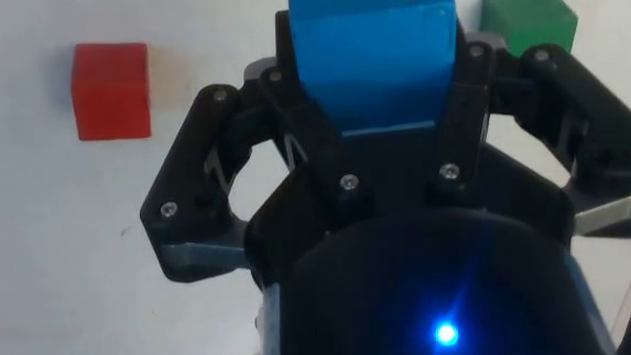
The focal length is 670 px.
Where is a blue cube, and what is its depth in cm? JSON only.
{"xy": [393, 36], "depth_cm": 16.5}
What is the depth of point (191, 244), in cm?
15.0
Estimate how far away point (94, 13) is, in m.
0.462
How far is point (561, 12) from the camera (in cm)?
47.1
